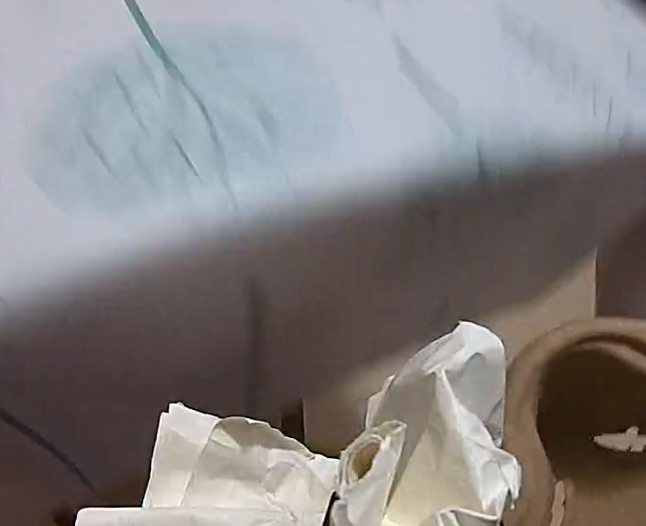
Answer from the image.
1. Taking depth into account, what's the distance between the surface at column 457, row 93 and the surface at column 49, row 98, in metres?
Approximately 0.120 metres.
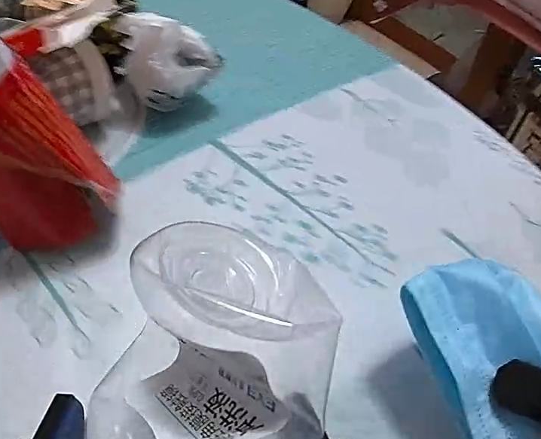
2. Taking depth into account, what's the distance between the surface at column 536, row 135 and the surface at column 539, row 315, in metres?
Approximately 1.399 metres.
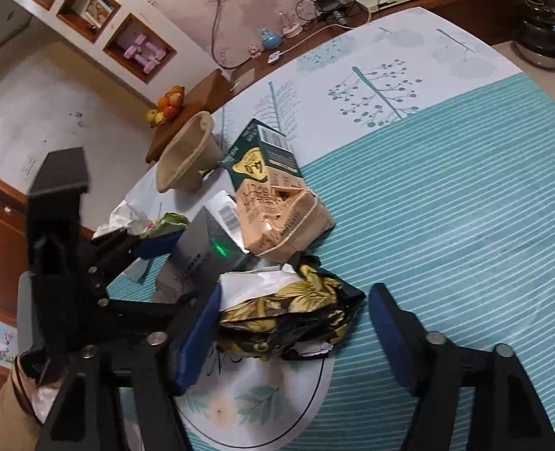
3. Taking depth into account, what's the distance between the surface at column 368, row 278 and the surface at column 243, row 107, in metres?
Approximately 0.274 metres.
